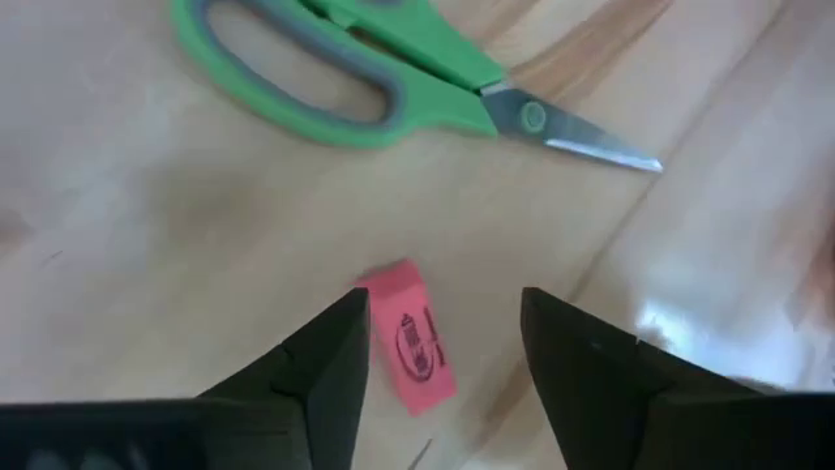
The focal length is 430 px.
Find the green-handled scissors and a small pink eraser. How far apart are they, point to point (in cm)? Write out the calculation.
Green-handled scissors: pixel (380, 65), depth ~ 13.0 cm
Small pink eraser: pixel (414, 345), depth ~ 14.2 cm
Gap in the image plane ~ 8.9 cm
Depth gap = 14.2 - 13.0 = 1.2 cm
Distance = sqrt(gap in the image plane**2 + depth gap**2) = sqrt(8.9**2 + 1.2**2) = 9.0 cm
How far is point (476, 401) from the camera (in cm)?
16.0
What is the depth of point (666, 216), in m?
0.203
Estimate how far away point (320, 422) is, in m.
0.063
